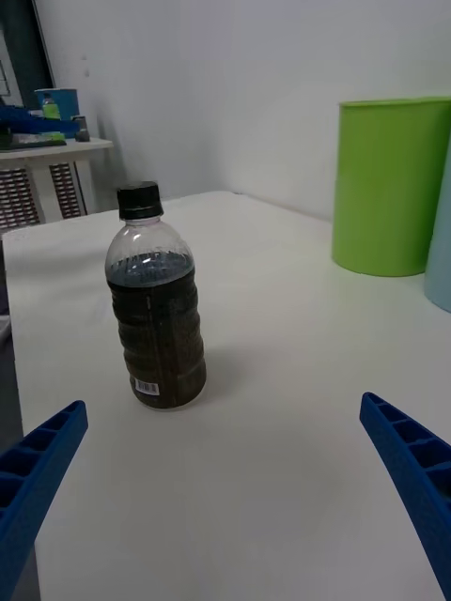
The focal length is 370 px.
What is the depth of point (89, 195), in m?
2.622
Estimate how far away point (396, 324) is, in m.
0.408
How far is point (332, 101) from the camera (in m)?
0.658
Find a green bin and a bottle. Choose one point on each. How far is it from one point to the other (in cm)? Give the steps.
Green bin: pixel (391, 187), depth ≈ 45.0 cm
Bottle: pixel (157, 301), depth ≈ 26.9 cm
Difference in the image plane ≈ 29.1 cm
Depth difference = 45.0 − 26.9 = 18.1 cm
Straight-line distance = √(difference in the image plane² + depth difference²) = √(29.1² + 18.1²) = 34.3 cm
